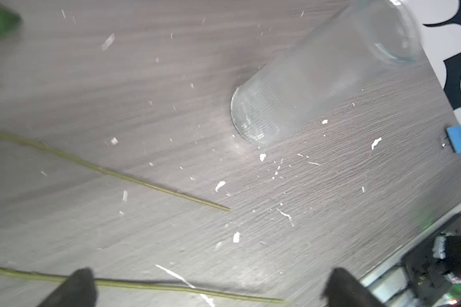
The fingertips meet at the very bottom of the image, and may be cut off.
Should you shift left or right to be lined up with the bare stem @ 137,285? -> Left for the bare stem @ 137,285.
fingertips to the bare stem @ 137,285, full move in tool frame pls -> It's 6.8 centimetres left, 15.9 centimetres down and 11.4 centimetres forward.
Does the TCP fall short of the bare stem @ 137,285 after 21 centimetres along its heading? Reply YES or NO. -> NO
